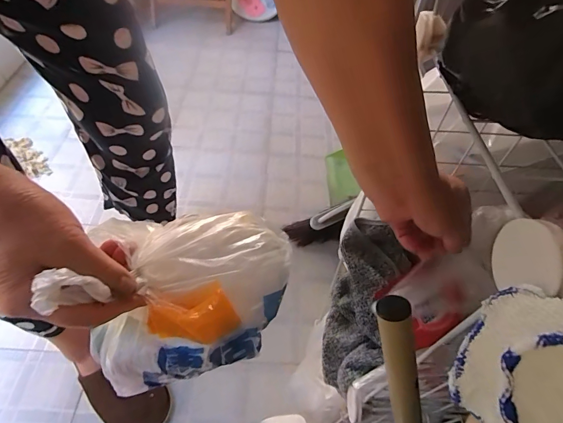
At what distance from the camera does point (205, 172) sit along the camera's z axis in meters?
1.079

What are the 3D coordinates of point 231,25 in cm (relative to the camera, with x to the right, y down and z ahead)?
(-21.5, -79.3, 151.2)

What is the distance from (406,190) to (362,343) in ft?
0.693

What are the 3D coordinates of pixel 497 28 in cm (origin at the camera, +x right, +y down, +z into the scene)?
(10.1, -8.6, 16.6)

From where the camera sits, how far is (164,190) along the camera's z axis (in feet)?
2.098

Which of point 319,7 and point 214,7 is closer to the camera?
point 319,7

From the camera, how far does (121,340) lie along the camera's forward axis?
28.0 cm

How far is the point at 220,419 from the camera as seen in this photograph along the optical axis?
647 millimetres

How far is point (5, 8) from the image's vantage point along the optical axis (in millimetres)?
378

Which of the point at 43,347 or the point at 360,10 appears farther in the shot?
the point at 43,347

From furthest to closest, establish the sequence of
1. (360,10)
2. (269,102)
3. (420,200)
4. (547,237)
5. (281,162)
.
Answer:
(269,102), (281,162), (420,200), (360,10), (547,237)

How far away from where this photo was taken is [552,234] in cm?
13.3

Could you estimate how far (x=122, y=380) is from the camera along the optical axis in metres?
0.303

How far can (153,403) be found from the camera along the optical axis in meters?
0.629

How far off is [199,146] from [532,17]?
1.079 m

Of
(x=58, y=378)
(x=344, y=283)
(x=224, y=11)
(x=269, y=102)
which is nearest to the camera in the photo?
(x=344, y=283)

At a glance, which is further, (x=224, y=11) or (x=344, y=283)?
(x=224, y=11)

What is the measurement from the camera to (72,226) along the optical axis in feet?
0.760

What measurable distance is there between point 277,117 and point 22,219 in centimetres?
102.2

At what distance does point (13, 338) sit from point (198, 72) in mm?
1041

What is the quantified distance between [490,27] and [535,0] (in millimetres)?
18

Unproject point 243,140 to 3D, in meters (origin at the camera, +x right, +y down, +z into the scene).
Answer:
(-0.121, -0.226, 1.132)

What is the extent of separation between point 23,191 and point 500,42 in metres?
0.280
